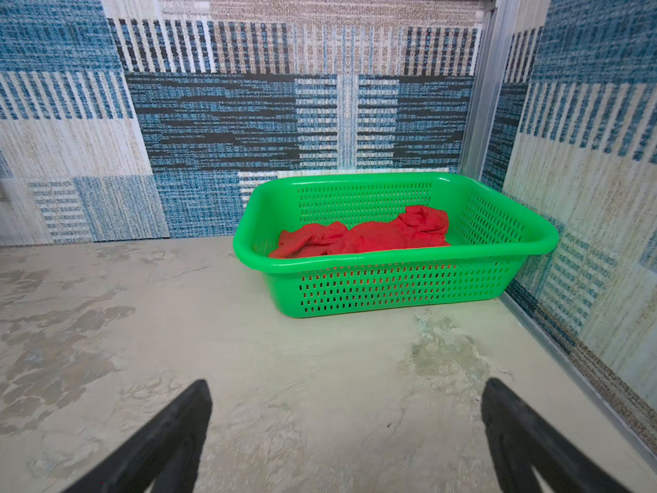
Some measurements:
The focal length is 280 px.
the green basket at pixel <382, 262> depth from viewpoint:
27.0 centimeters
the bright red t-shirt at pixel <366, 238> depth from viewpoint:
40.5 centimeters
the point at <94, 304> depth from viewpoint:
37.3 centimeters
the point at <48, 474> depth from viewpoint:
21.6 centimeters
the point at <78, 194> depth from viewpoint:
50.3 centimeters
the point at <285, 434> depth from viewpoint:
23.0 centimeters
